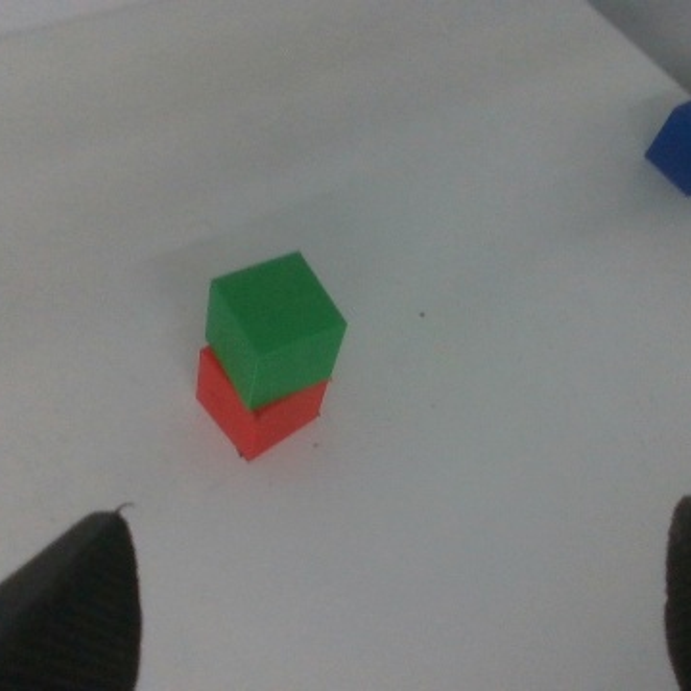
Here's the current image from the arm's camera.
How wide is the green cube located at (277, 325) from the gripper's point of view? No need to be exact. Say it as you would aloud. sixty-eight millimetres
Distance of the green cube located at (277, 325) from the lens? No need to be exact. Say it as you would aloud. four hundred twelve millimetres
